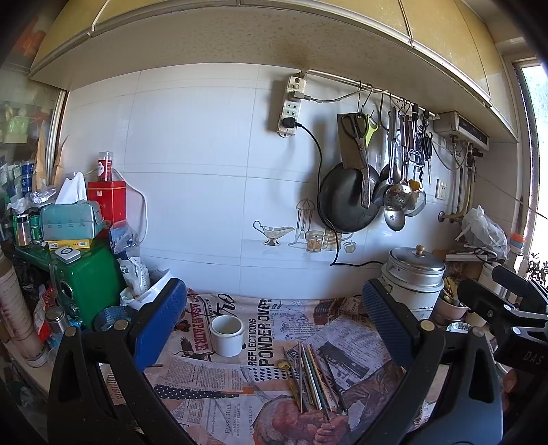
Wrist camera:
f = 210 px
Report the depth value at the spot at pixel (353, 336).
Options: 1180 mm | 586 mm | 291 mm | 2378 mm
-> 586 mm
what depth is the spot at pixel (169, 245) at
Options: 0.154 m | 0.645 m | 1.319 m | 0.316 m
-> 0.645 m
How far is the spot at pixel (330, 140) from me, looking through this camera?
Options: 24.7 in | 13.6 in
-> 24.7 in
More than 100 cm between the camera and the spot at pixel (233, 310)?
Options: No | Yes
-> No
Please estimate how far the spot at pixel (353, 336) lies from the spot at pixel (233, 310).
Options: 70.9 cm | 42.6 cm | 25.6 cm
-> 42.6 cm
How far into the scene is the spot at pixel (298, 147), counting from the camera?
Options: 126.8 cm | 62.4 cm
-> 62.4 cm
